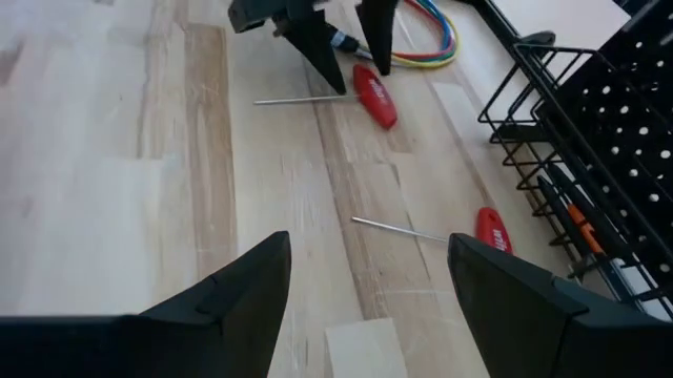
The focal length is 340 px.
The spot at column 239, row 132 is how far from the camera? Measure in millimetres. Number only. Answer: 252
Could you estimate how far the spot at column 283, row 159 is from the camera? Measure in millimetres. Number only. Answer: 251
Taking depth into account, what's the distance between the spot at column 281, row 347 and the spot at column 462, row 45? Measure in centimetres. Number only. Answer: 44.8
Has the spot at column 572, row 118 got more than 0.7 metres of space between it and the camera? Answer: no
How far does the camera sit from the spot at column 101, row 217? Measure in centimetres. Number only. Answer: 18.6
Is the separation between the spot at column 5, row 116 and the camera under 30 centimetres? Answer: yes
